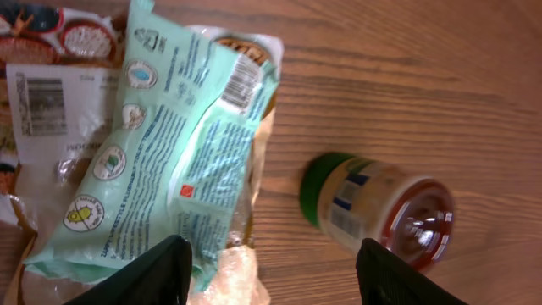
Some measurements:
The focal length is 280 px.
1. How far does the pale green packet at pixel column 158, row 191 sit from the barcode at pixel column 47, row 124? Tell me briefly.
Around 5.3 cm, point to point.
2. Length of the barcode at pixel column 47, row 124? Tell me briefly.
2.3 cm.
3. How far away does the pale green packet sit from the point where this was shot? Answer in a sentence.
That's 12.3 cm.
